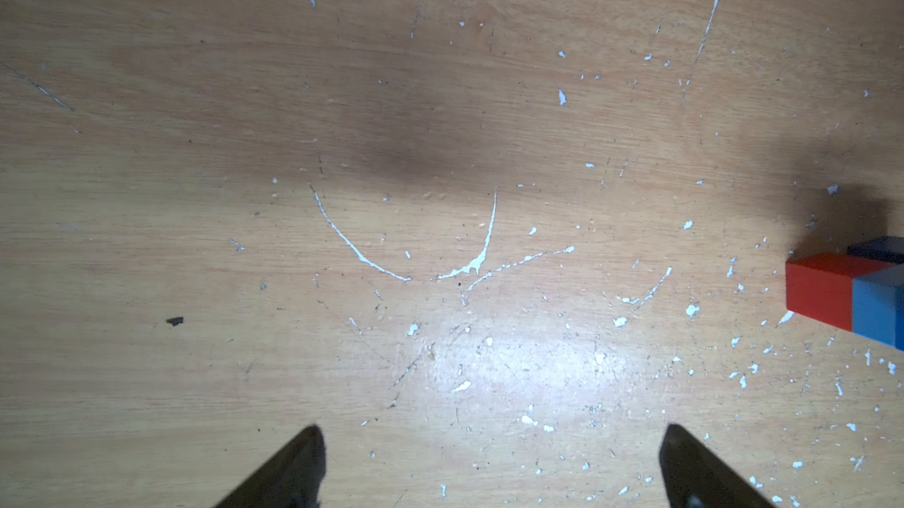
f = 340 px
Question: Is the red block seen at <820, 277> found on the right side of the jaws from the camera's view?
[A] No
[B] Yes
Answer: B

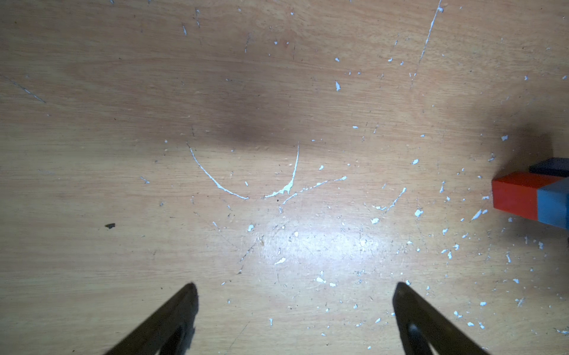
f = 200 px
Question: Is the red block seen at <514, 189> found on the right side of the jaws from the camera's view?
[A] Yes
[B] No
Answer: A

